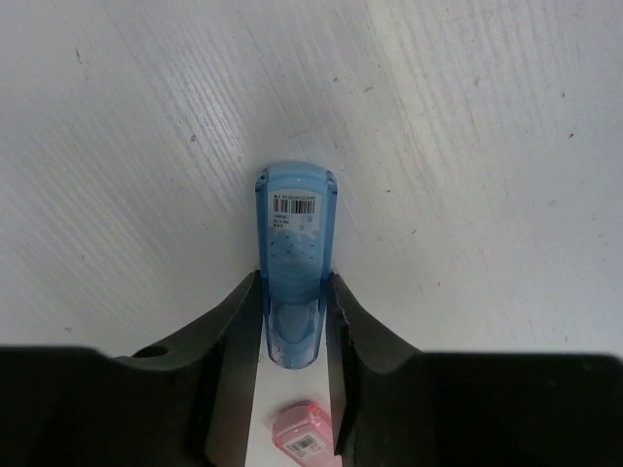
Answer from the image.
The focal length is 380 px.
[INFO] camera-to-small translucent blue case at (293, 263) distance (m): 0.131
[INFO] lens-to-small pink case at (304, 439) distance (m): 0.171
[INFO] which farther the spot at (100, 233) or the spot at (68, 387): spot at (100, 233)
[INFO] camera range to the spot at (388, 267) (m): 0.146
[INFO] closest between the spot at (56, 234) and the spot at (132, 107): spot at (132, 107)
